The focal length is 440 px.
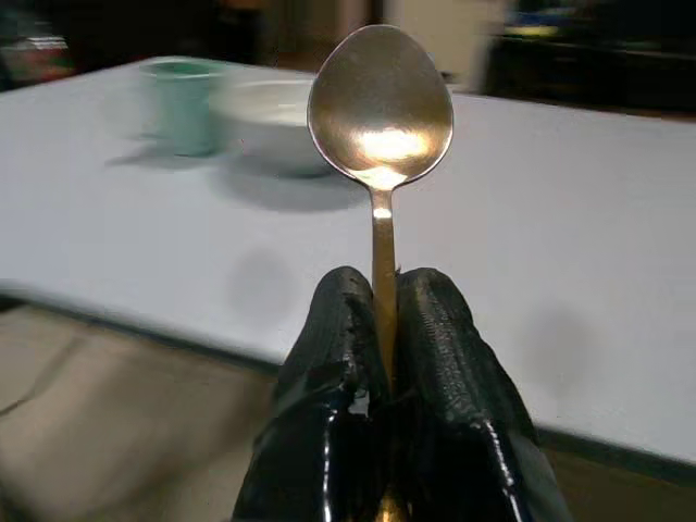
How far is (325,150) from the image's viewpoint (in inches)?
5.01

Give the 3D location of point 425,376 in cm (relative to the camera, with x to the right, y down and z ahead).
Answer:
(1.1, 1.7, 6.3)

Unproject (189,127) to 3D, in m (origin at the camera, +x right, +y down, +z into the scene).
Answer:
(-0.149, -0.120, 0.410)

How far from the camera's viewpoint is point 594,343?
235 millimetres

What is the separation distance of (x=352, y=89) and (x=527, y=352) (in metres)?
0.169

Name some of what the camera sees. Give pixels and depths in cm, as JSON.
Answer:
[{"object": "spoon", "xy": [378, 120], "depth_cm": 12.9}]

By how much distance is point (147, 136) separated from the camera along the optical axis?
473mm

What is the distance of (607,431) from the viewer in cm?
19.1

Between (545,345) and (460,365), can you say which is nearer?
(460,365)

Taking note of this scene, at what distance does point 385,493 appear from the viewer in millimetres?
67

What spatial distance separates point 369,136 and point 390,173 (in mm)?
13

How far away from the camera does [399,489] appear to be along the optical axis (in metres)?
0.068

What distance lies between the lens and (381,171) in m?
0.126

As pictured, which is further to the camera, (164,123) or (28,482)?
(28,482)

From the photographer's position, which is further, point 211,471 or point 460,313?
point 211,471

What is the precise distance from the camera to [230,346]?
0.708 feet

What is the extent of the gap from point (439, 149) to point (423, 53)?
0.105ft

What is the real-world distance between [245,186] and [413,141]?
273 mm
